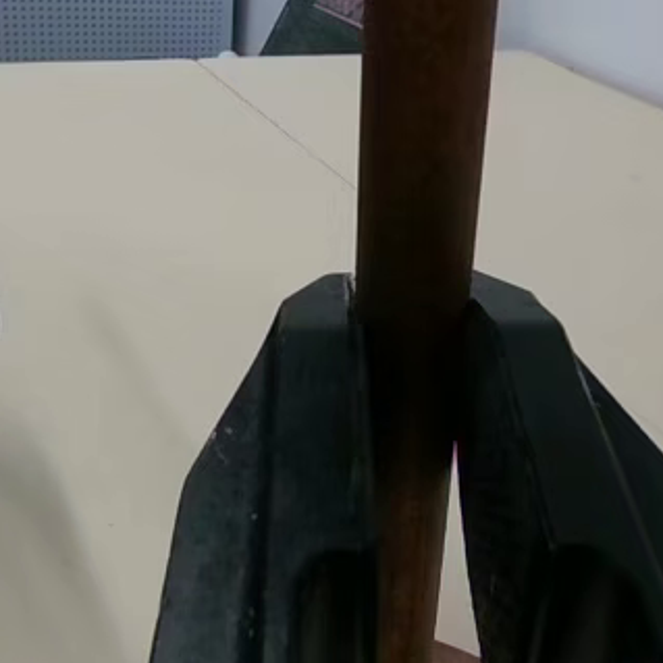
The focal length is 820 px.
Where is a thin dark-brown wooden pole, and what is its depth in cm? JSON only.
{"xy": [433, 38], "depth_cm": 7.2}
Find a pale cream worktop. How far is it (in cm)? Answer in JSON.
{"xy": [75, 350], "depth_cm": 31.0}
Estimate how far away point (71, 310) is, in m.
0.332
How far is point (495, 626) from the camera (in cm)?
6.9
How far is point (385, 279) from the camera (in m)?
0.081
